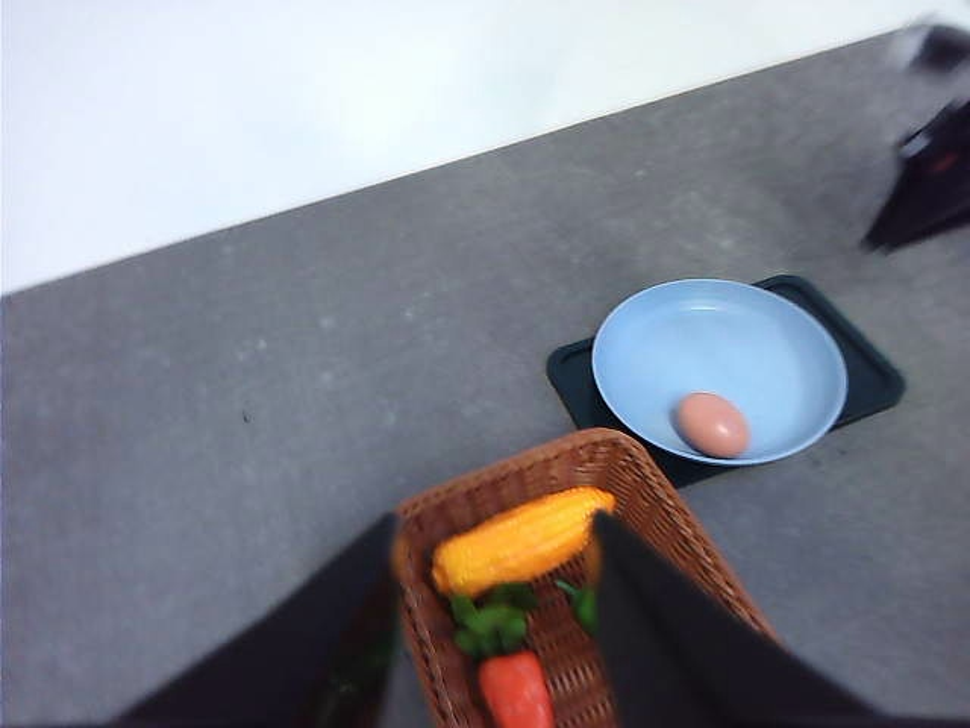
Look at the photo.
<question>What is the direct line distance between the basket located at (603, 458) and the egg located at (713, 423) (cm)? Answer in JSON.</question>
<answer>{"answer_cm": 9.2}</answer>
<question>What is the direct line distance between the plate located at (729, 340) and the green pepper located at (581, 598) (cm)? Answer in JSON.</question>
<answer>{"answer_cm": 29.7}</answer>
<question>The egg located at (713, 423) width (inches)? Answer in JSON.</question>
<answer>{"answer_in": 2.4}</answer>
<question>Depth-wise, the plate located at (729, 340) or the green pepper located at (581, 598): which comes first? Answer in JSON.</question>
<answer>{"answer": "green pepper"}</answer>
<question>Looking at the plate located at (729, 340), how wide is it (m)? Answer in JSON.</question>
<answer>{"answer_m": 0.203}</answer>
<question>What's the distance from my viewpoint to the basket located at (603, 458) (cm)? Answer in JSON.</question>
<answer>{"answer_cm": 50.6}</answer>
